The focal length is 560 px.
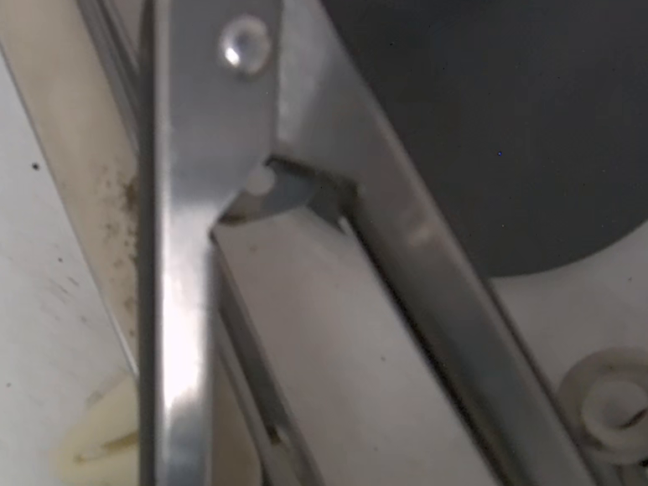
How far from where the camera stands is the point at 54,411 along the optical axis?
0.337 ft

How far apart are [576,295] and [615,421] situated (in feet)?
0.092

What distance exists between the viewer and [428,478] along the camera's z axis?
0.138 metres

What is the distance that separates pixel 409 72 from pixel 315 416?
72mm

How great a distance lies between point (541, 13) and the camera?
5.84 inches

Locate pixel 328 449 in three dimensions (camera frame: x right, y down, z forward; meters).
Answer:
(0.000, 0.043, 0.128)

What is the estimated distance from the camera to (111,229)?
0.080 m

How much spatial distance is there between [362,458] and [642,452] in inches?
2.40

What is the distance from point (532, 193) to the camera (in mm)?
148

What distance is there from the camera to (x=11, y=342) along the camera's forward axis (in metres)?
0.100

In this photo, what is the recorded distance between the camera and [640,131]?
160 millimetres

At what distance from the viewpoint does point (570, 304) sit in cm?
15.5

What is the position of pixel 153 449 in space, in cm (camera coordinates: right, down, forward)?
(-2.1, 2.4, 6.6)

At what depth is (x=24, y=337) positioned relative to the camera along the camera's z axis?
0.331 ft

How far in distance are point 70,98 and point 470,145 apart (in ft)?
0.298

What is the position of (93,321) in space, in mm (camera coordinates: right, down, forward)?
(-47, 15, 107)
